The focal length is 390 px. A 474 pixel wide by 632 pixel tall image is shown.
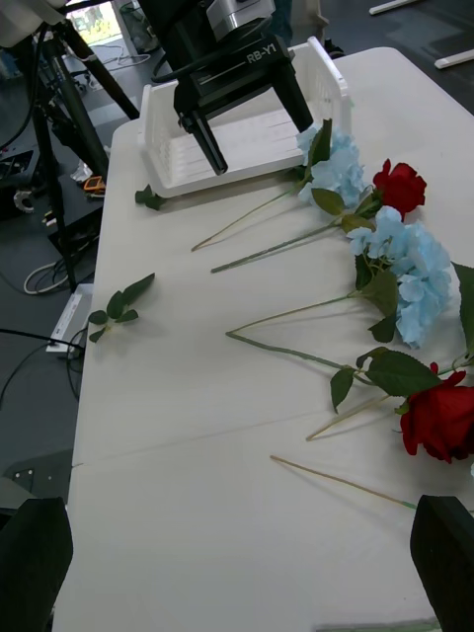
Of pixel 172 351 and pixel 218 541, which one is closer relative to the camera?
pixel 218 541

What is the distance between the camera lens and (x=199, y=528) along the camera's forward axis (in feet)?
1.30

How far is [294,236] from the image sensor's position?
0.62 meters

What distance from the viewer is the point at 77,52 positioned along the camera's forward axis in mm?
1055

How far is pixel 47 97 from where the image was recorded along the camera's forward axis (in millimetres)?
993

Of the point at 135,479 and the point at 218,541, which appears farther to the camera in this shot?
the point at 135,479

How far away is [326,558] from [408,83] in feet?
2.97

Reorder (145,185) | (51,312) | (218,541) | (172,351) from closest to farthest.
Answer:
(218,541) < (172,351) < (145,185) < (51,312)

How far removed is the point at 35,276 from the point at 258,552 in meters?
1.89

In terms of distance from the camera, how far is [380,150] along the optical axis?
70.3 cm

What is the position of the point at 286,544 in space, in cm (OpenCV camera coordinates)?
(5.3, 21.8, 37.0)

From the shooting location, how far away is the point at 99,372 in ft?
1.78

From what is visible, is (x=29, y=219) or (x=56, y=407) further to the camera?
(x=29, y=219)

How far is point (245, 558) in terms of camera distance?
14.60 inches

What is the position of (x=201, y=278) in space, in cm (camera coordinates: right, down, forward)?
(-4.7, -6.0, 60.9)

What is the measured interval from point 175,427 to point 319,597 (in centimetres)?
22.7

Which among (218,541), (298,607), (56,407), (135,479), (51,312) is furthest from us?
(51,312)

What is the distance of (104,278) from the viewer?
662 millimetres

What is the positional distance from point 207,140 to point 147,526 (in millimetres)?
395

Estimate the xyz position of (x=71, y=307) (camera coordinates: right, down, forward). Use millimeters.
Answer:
(-670, -41, 1618)

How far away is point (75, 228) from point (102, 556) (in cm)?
162.4

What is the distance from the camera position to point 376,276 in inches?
18.64

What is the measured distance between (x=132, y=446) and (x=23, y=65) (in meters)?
1.02
